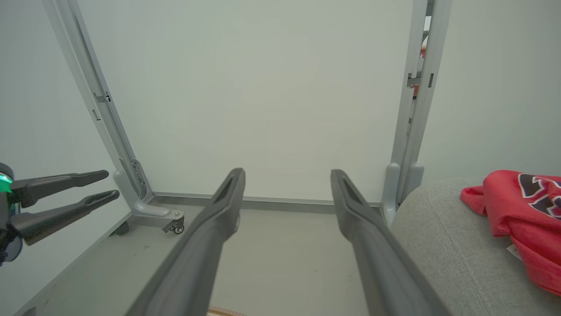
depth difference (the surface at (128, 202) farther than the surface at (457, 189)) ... 40 cm
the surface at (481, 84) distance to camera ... 51 cm
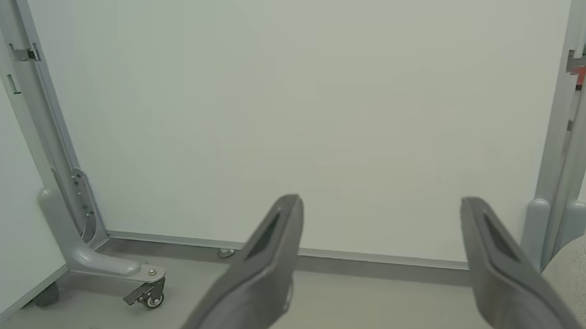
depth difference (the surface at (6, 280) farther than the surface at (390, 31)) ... 15 cm
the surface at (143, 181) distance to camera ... 88 cm
